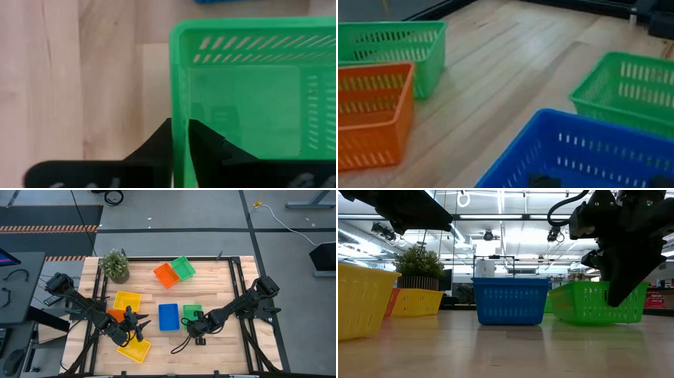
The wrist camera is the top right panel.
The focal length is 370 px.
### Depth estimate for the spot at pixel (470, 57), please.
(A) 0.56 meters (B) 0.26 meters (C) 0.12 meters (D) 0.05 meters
(A) 0.56 meters

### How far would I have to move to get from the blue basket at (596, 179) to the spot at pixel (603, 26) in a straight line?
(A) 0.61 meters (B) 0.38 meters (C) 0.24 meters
(B) 0.38 meters

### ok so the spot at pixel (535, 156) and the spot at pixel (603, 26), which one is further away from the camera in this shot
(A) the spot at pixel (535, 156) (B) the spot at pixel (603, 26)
(B) the spot at pixel (603, 26)

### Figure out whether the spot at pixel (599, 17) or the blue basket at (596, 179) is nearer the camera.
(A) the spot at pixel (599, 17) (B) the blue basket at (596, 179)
(B) the blue basket at (596, 179)

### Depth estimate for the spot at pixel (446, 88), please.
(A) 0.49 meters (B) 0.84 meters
(A) 0.49 meters

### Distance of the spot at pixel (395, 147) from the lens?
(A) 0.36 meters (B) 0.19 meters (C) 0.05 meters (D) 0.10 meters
(A) 0.36 meters

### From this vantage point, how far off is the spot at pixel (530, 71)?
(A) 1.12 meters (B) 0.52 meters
(B) 0.52 meters

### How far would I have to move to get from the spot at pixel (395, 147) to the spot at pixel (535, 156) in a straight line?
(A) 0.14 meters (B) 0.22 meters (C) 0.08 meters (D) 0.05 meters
(A) 0.14 meters

